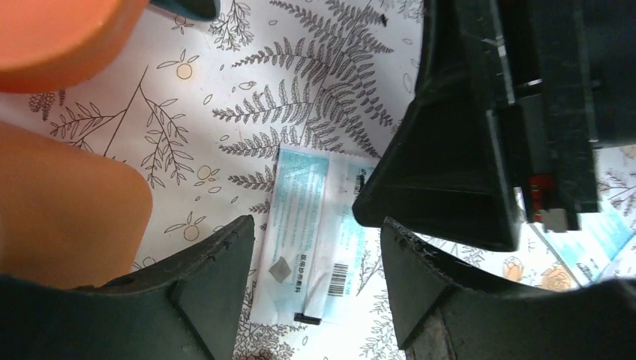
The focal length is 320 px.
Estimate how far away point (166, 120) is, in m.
0.17
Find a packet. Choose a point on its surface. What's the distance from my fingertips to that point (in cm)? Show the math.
Where the fingertips would meet: pixel (314, 224), depth ≈ 14.9 cm
Packet: pixel (316, 236), depth ≈ 19.2 cm
Forward = object depth − fingertip depth = 19.2 − 14.9 = 4.3 cm
Right of the fingertips ≈ 0.1 cm
Down from the fingertips ≈ 1.3 cm
Straight-line distance = √(forward² + right² + down²) = √(4.3² + 0.1² + 1.3²) = 4.5 cm
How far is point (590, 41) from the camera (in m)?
0.09
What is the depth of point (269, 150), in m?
0.18
